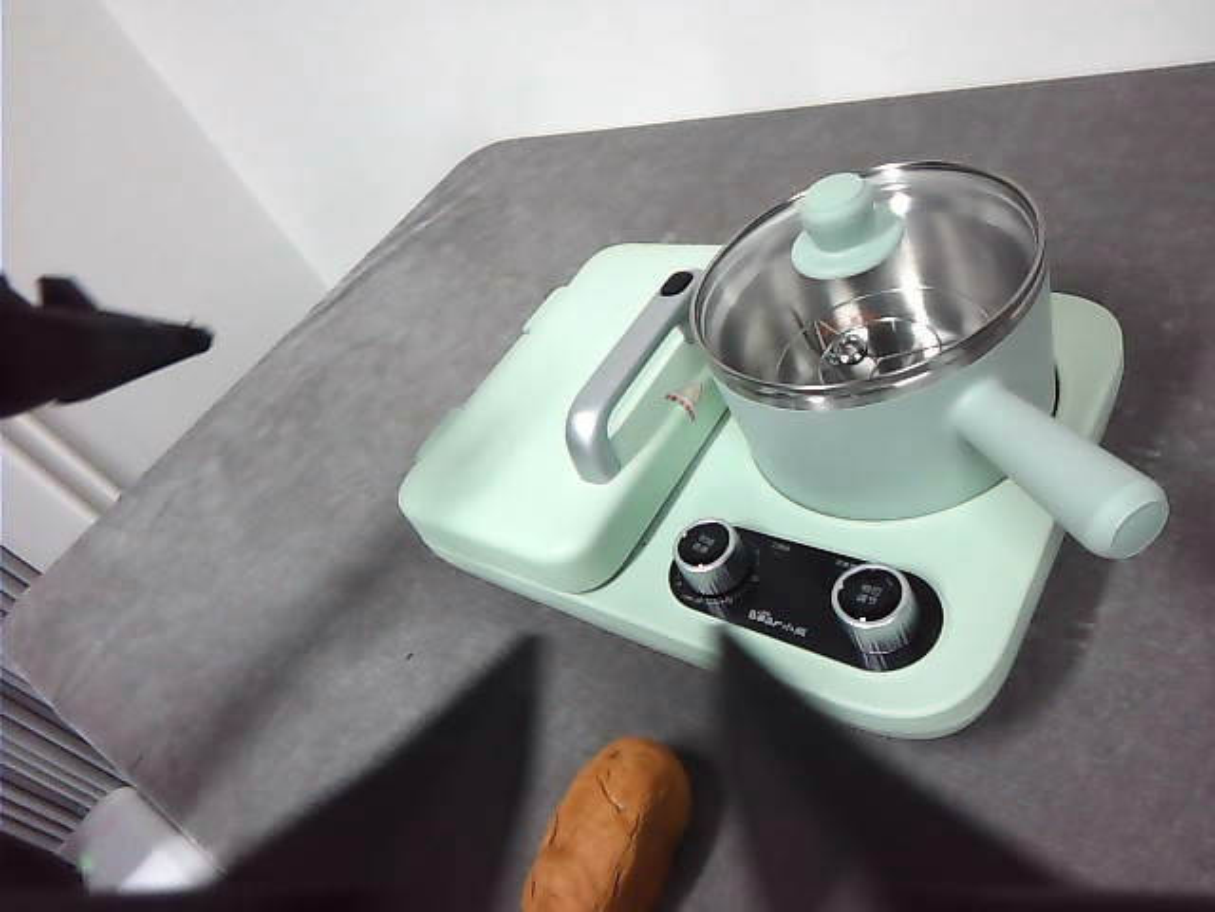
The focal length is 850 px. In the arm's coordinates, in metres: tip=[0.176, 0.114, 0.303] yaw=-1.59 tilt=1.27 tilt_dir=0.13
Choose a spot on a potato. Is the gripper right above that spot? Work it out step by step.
Potato: at (617, 825)
Spot straight below the gripper: below the image
Error right in the image ≈ -0.110 m
Error up in the image ≈ 0.103 m
Image right, in the arm's axes = (cos(yaw), sin(yaw)) = (cos(-1.59), sin(-1.59)) = (-0.019, -1.000)
Image up, in the arm's axes = (-sin(yaw), cos(yaw)) = (1.000, -0.019)
Move = error right × image right + error up × image up = -0.110 × (-0.019, -1.000) + 0.103 × (1.000, -0.019) = (0.105, 0.108) m
Goal = tip + move = (0.176, 0.114) + (0.105, 0.108) = (0.281, 0.222) m
Distance to move = √(0.105² + 0.108²) = 0.151 m
Lined up (within 0.02 m)? 0.151 ≥ 0.02, so no
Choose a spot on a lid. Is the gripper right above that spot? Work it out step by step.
Lid: at (887, 276)
Spot straight below the gripper: below the image
Error right in the image ≈ 0.072 m
Error up in the image ≈ 0.272 m
Image right, in the arm's axes = (cos(yaw), sin(yaw)) = (cos(-1.59), sin(-1.59)) = (-0.019, -1.000)
Image up, in the arm's axes = (-sin(yaw), cos(yaw)) = (1.000, -0.019)
Move = error right × image right + error up × image up = 0.072 × (-0.019, -1.000) + 0.272 × (1.000, -0.019) = (0.271, -0.077) m
Goal = tip + move = (0.176, 0.114) + (0.271, -0.077) = (0.447, 0.037) m
Distance to move = √(0.271² + (-0.077)²) = 0.282 m
Lined up (within 0.02 m)? 0.282 ≥ 0.02, so no
